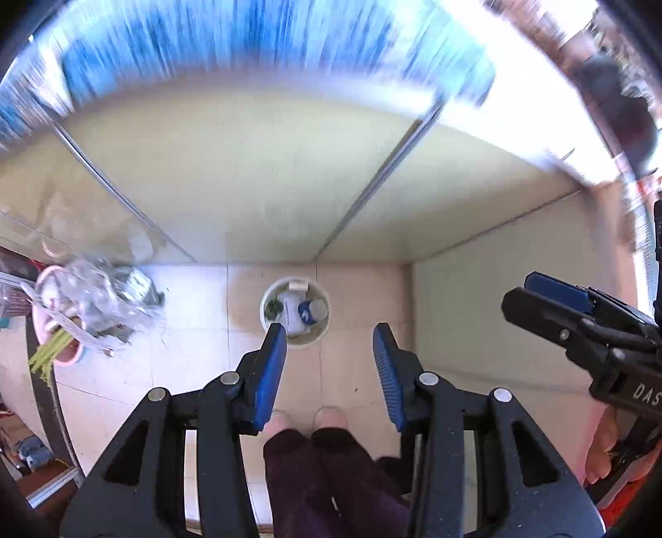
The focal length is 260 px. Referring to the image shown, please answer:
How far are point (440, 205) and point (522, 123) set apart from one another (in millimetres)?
217

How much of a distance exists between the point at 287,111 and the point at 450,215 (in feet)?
1.064

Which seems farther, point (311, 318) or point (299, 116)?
point (311, 318)

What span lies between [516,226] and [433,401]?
18.27 inches

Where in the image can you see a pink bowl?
(54, 327)

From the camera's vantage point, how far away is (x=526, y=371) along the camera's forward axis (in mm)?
348

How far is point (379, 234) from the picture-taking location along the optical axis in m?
0.498

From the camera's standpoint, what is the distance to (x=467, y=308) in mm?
538

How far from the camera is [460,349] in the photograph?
21.92 inches

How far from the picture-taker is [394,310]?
801 mm

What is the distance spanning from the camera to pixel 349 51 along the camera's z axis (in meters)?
0.099

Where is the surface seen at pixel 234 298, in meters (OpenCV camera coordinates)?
(-0.279, 0.089, 0.692)

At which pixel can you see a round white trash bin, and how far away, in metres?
[265,299], 0.575 metres

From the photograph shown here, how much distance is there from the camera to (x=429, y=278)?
0.703 metres

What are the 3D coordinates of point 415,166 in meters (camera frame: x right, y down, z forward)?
(0.090, -0.108, 0.249)

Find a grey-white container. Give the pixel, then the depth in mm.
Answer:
[291, 315], 640 mm

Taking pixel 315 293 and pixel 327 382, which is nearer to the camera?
pixel 315 293

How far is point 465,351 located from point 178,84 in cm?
68.6

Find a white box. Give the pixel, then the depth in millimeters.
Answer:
(298,284), 598 millimeters

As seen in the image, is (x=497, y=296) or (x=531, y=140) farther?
(x=497, y=296)

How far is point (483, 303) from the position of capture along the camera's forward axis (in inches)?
19.16
